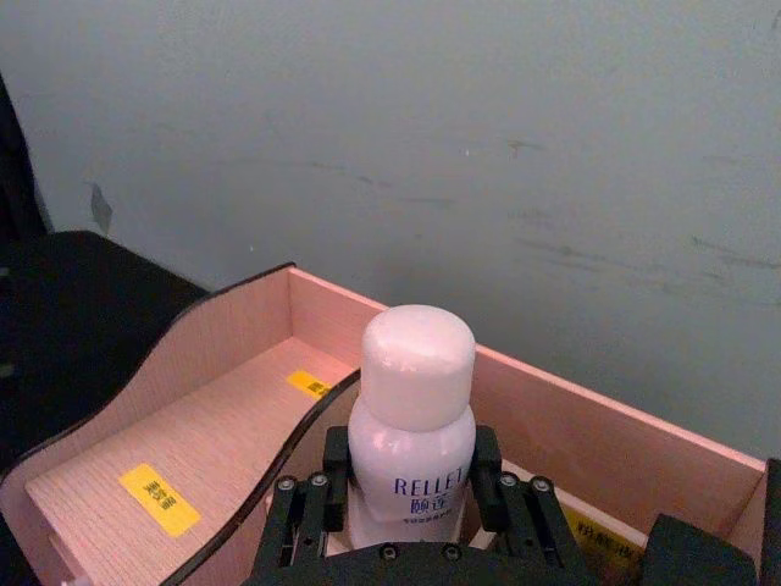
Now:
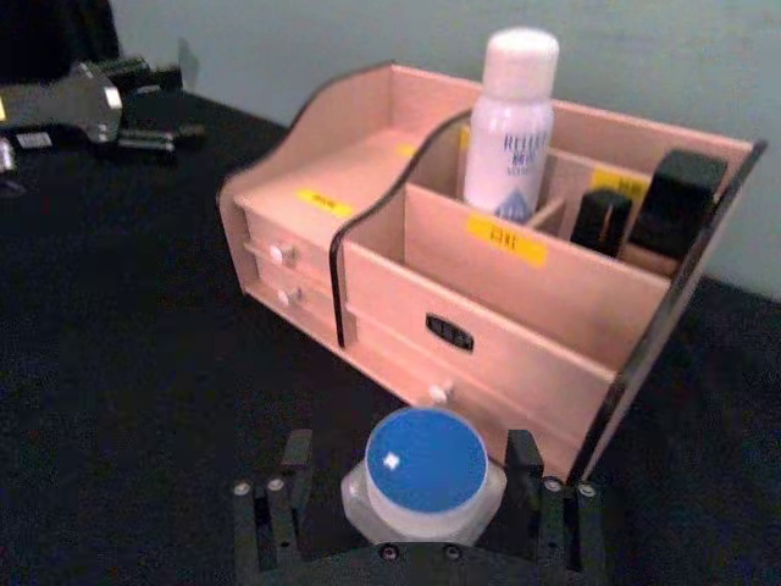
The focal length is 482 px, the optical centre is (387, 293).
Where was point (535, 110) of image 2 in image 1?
[441, 441]
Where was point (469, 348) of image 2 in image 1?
out of view
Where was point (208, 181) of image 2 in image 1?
[77, 376]
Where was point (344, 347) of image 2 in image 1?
out of view
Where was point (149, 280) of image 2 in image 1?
out of view
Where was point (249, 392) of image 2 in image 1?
out of view
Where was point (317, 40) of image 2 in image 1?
[227, 208]
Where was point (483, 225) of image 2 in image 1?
out of view
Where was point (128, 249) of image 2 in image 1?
out of view
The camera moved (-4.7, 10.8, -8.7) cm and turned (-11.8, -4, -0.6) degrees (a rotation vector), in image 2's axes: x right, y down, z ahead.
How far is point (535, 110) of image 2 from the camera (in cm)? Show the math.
Match in image 1: (441, 441)
Lens distortion: small
Corrected for the turn = (441, 441) rotated by (11.8, 4, 0.6) degrees = (472, 339)
Disparity in y = 339 − 110 = 229 px
Pixels from centre = 339 − 293 = 46 px
Depth = (focal length × move down − pixels from centre × move ahead) / disparity = (482 × 10.8 − 46 × (-8.7)) / 229 = (5205.6 − (-400.2)) / 229 = 5605.8 / 229 = 24.5 cm
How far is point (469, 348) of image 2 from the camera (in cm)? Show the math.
Match in image 1: out of view, so can't triangulate
Depth ≈ 24.5 cm
